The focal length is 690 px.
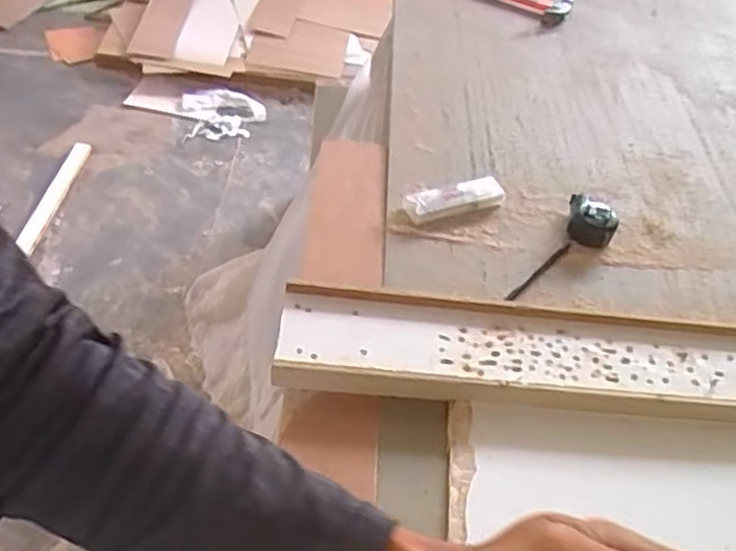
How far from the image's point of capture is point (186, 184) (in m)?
1.972

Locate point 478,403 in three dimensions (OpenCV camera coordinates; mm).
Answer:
(103, 120, 641)

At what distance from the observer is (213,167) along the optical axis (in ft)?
6.617

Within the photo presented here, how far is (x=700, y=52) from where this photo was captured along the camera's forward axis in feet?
3.578

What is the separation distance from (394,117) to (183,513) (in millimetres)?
778

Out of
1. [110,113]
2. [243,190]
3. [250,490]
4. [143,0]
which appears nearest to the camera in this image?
[250,490]

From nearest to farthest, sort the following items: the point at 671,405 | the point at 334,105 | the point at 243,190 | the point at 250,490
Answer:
the point at 250,490
the point at 671,405
the point at 334,105
the point at 243,190

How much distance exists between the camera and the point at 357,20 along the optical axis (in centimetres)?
237.6

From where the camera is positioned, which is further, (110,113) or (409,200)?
(110,113)

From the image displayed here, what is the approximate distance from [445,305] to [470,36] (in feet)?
2.108

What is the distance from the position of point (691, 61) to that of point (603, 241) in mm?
468

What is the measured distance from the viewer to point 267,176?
201.3 centimetres

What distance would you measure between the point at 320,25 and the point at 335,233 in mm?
1692

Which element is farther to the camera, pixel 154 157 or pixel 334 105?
pixel 154 157

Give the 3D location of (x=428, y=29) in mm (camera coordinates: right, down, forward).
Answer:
(98, -397, 1110)

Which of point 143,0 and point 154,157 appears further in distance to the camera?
point 143,0

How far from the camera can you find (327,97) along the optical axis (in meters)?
1.603

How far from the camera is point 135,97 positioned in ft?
7.270

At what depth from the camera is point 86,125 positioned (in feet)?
6.873

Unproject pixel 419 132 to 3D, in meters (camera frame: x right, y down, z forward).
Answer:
(0.071, -0.198, 0.951)

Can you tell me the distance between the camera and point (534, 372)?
26.02 inches

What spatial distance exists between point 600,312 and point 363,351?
24.9cm

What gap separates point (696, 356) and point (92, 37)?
2282mm
